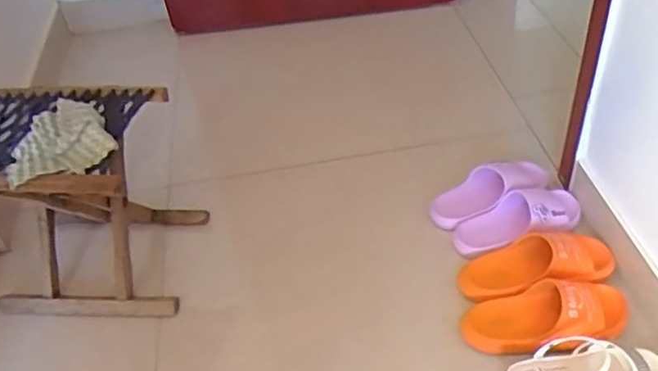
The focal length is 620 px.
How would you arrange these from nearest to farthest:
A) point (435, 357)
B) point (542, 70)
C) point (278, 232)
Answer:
point (435, 357), point (278, 232), point (542, 70)

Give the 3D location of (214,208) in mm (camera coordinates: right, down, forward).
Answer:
(-228, 46, 1257)

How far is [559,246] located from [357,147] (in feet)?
1.72

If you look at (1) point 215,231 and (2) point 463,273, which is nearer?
(2) point 463,273

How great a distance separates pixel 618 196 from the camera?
108.9cm

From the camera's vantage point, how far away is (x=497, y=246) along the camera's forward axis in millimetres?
1087

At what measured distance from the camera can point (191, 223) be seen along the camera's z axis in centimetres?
124.1

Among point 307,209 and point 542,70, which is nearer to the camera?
point 307,209

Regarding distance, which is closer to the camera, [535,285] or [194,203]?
[535,285]

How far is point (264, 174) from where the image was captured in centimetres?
133.1

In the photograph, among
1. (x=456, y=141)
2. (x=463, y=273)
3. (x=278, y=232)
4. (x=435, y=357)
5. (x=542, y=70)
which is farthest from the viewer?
(x=542, y=70)

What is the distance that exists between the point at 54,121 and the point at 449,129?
824 mm

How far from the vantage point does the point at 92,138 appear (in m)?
0.92

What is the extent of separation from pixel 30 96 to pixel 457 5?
119.1 cm

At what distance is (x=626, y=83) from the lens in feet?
3.31

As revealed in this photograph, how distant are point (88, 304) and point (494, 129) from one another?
886 millimetres

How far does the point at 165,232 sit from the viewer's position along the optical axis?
124.4 centimetres

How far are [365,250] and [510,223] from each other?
26.7cm

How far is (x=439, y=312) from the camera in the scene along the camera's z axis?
1021mm

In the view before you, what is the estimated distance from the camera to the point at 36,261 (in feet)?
4.22

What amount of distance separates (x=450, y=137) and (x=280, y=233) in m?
0.45

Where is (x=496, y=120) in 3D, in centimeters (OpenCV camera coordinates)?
(37.1, -14.3, 137.3)

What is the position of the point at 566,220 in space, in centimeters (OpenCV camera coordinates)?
(42.7, 6.3, 110.0)
